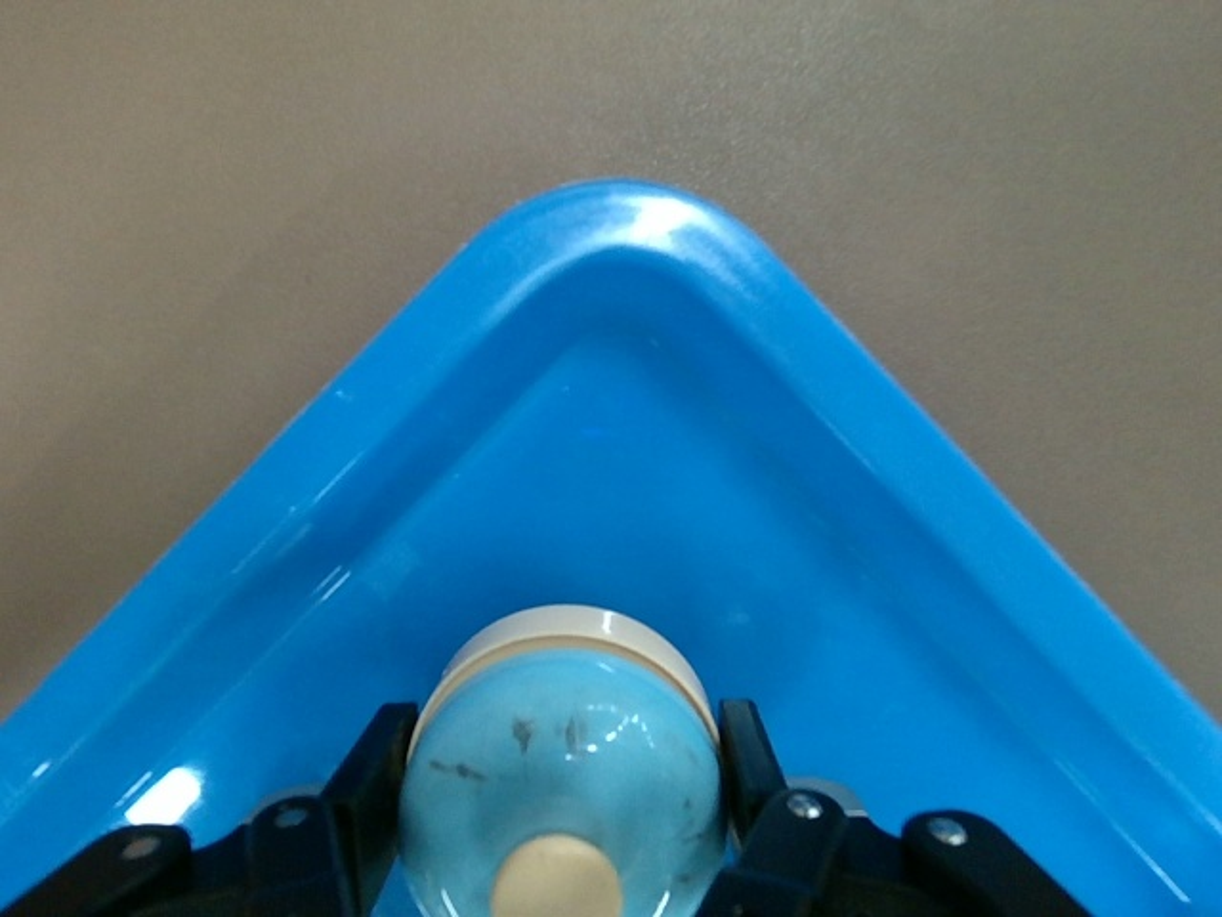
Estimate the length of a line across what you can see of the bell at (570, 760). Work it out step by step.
Physical size: about 5.2 cm
Opposite edges: (407, 760), (718, 760)
Size in pixels = 718 - 407 = 311 px
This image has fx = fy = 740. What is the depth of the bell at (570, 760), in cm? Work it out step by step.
Depth = focal length * physical size / size in pixels = 740 * 5.2 / 311 = 12.4 cm
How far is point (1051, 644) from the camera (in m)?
0.136
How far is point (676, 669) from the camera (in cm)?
13.7
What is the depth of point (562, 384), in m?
0.161
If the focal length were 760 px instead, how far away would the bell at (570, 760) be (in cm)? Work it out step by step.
Depth = focal length * physical size / size in pixels = 760 * 5.2 / 311 = 12.7 cm
